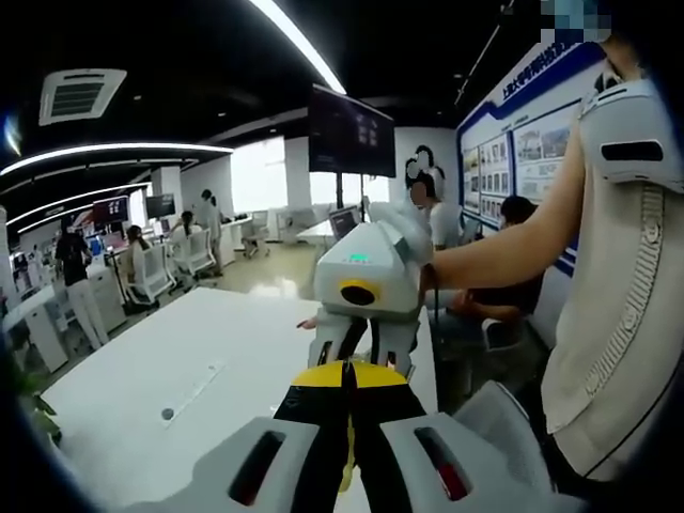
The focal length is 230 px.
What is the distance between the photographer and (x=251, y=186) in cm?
533.6

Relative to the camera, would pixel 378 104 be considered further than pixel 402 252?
Yes

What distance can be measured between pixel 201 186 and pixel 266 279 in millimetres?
4451

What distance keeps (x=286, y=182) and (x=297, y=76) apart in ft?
9.885

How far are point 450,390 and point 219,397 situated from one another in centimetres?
145.5

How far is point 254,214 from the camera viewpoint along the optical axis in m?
4.831

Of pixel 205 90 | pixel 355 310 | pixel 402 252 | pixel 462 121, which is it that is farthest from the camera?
pixel 462 121

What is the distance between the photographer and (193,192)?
556.4cm

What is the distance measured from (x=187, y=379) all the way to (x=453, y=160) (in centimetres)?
513.3

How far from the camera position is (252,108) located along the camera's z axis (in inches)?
126.25

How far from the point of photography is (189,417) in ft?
1.084

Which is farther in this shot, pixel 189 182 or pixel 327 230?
pixel 189 182

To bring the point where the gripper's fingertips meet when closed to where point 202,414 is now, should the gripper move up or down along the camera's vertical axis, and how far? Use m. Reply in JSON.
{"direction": "down", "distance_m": 0.320}

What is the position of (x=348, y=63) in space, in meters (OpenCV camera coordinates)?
(0.033, -2.447, 2.103)

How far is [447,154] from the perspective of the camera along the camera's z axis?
13.478ft

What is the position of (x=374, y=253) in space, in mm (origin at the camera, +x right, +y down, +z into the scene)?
(18, -2, 141)

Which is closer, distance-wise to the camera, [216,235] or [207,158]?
[216,235]

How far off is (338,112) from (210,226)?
321.0 centimetres

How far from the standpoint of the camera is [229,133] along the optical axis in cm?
397.1

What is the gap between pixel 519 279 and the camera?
0.247 meters

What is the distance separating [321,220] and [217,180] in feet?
11.047

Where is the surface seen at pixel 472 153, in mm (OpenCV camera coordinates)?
(2122, -1724, 3083)

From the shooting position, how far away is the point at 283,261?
418.7cm

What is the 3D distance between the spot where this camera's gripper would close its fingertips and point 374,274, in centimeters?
4.6

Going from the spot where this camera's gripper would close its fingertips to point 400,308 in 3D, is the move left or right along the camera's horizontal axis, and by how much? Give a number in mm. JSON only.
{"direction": "right", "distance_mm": 41}

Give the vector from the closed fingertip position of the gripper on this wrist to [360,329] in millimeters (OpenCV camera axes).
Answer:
(15, 15, 70)

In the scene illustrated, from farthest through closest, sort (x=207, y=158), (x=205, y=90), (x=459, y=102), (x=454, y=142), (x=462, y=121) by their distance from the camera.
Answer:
(x=207, y=158)
(x=454, y=142)
(x=462, y=121)
(x=459, y=102)
(x=205, y=90)
